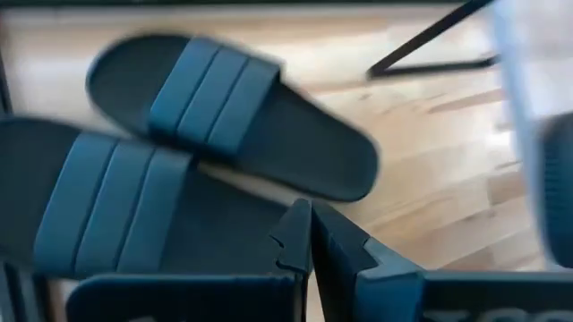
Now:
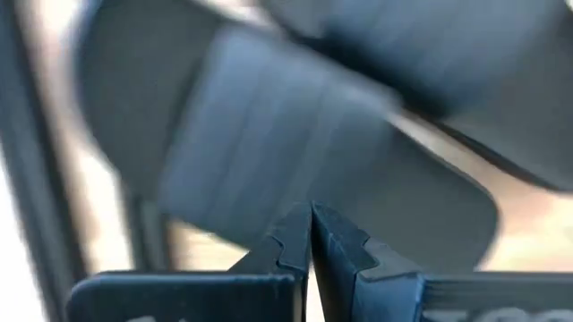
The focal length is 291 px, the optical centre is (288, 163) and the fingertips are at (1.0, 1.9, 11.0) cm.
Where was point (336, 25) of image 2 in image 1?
[154, 123]
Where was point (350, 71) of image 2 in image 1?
[168, 148]
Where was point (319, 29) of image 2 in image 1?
[146, 127]
